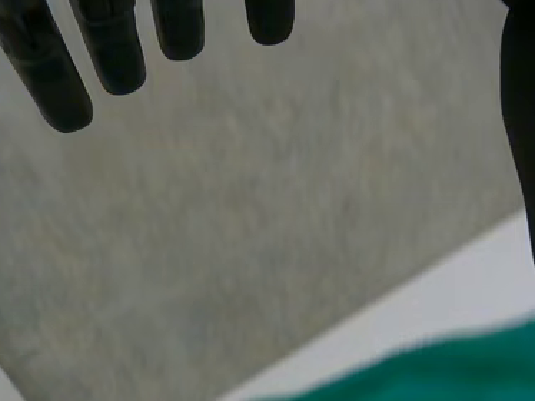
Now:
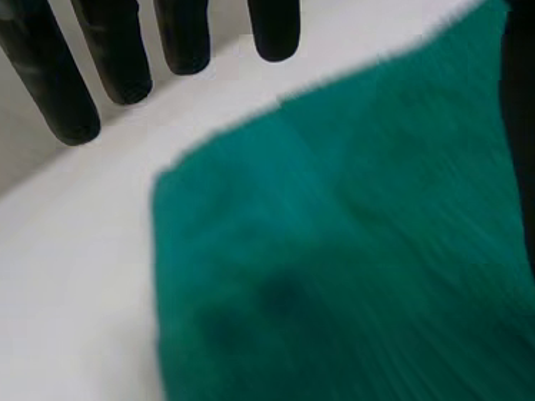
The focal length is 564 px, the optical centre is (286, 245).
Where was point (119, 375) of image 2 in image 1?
out of view
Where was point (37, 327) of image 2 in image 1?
out of view
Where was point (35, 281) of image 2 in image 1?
out of view
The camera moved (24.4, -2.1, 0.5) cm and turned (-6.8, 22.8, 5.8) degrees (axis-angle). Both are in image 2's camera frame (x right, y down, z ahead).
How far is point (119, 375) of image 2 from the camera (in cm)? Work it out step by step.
Same point in image 1: out of view, so can't triangulate
Depth ≈ 22.9 cm
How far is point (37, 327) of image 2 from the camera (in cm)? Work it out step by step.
Same point in image 1: out of view, so can't triangulate
Depth ≈ 29.6 cm
